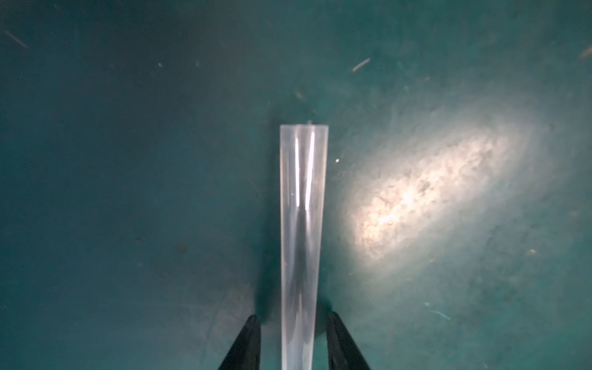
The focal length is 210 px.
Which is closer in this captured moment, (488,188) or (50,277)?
(488,188)

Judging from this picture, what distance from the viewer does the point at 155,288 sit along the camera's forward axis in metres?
0.096

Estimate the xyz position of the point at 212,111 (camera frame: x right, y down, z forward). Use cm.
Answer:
(-2.7, -2.9, 7.1)

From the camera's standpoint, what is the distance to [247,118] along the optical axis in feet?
0.236

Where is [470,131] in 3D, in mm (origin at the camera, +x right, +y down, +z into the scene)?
(61, -22, 70)

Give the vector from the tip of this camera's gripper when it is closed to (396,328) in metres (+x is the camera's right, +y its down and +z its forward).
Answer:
(0.049, 0.006, 0.003)

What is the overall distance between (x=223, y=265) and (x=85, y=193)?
0.200 ft

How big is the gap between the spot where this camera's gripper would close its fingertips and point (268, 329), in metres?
0.015

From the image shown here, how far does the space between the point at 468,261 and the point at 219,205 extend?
0.104 metres

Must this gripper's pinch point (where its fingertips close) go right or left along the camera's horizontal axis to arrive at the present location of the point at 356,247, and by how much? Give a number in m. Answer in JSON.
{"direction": "right", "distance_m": 0.026}

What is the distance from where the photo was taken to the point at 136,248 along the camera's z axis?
0.295 ft

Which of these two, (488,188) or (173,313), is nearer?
(488,188)

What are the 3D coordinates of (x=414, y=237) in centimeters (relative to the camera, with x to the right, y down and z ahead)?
(4.9, 1.4, 8.3)

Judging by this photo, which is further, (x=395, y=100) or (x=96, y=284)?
(x=96, y=284)

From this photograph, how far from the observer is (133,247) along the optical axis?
9.0 cm

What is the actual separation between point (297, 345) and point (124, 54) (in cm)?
12.1

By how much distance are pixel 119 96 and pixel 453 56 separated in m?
0.109

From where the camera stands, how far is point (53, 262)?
0.094 m

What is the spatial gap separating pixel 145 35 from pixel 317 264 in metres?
0.094

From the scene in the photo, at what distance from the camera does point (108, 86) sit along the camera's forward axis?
0.230ft

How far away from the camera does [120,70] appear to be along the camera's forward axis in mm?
69

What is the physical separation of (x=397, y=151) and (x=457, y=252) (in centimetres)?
4.8

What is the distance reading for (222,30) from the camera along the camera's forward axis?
6.4cm

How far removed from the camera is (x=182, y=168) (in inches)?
3.08

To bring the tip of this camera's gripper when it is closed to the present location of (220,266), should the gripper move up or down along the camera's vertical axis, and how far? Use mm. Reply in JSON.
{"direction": "up", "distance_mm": 24}
